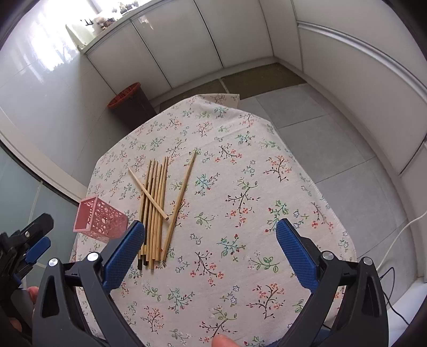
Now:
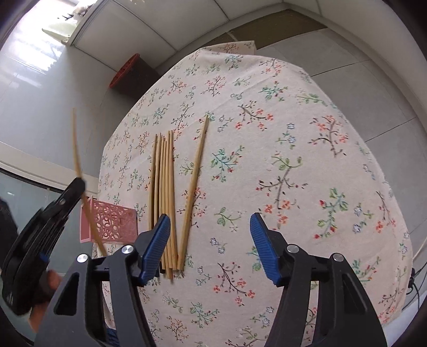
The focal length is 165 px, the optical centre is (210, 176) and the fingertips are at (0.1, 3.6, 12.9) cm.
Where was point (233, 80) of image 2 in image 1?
[218, 127]
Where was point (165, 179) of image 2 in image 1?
[156, 192]
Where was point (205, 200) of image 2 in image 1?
[188, 207]
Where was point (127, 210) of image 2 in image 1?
[120, 213]
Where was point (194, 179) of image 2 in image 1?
[181, 193]
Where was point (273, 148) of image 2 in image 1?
[239, 175]
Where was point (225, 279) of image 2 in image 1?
[200, 264]
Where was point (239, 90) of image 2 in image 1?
[221, 135]
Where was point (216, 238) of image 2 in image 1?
[195, 233]
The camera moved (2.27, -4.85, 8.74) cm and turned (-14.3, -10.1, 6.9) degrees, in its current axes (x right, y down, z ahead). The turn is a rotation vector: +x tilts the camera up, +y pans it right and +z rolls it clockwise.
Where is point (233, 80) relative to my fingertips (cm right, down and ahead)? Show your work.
In image 1: (218, 127)
Lens distortion: too large to triangulate
Estimated depth ~ 25.2 cm
Right of the camera ~ 4.0 cm
Down from the camera ~ -16.9 cm
Offset = (right, down, depth) - fingertips = (4.0, -16.9, 25.2) - (0.1, 3.6, 12.9) = (3.9, -20.5, 12.3) cm
Between the fingers? no
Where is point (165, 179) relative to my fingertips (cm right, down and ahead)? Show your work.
In image 1: (156, 192)
Lens distortion: small
With the camera's turn undone = (156, 192) rotated by (14.3, 10.1, -6.9) degrees = (186, 155)
Disparity in y = 155 - 179 = -24 px
Pixels from centre = 155 - 176 = -21 px
Depth = (focal length * move down - pixels from centre * move ahead) / disparity = (165 * (-4.85) - (-21) * 8.74) / (-24) = (-800.25 - (-183.54)) / (-24) = -616.71 / (-24) = 25.7 cm
Right of the camera ~ -7.2 cm
Down from the camera ~ 0.5 cm
Offset = (right, down, depth) - fingertips = (-7.2, 0.5, 25.7) - (0.1, 3.6, 12.9) = (-7.3, -3.1, 12.8) cm
Between the fingers? no
